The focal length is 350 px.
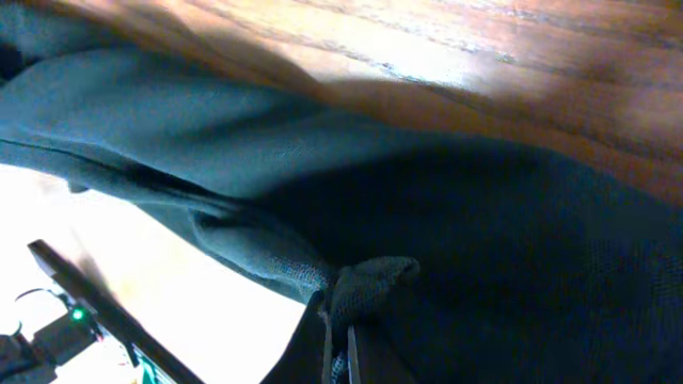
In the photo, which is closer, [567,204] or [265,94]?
[567,204]

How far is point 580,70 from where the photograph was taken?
9.5cm

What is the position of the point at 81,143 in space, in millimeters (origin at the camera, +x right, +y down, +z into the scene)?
(-165, -30, 221)

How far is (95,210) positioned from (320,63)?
351 mm

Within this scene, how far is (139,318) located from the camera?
469mm

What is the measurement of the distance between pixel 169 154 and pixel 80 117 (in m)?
0.07

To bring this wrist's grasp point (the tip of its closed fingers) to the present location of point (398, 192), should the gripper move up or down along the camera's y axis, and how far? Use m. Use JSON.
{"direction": "up", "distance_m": 0.034}

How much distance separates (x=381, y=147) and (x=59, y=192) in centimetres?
45.3

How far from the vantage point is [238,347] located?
12.59 inches

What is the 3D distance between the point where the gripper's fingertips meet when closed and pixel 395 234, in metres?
0.05

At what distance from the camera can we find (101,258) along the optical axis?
0.44 m

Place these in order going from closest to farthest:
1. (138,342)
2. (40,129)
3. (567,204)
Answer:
(567,204) → (40,129) → (138,342)

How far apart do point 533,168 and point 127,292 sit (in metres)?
0.49

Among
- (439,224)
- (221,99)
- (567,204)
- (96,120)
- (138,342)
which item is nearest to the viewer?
(567,204)

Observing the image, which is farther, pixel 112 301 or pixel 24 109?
pixel 112 301

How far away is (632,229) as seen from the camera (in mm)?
100

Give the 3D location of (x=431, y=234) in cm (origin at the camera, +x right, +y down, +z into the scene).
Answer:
(3.6, 1.7, 13.2)

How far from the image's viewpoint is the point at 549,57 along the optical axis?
3.84 inches

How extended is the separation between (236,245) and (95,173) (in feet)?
0.41

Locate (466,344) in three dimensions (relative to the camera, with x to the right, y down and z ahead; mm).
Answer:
(49, 59, 132)

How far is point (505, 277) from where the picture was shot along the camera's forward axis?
123 mm

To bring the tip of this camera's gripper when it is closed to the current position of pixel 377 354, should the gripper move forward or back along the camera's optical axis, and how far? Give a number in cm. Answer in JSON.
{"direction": "back", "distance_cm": 3.1}

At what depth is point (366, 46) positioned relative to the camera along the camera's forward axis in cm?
12.6

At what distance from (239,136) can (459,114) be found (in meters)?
0.09

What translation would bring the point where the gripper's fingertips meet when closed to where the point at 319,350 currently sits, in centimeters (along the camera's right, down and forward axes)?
(-0.3, -0.4, -2.9)

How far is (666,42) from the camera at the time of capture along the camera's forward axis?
84mm

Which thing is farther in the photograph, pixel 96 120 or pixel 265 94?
pixel 96 120
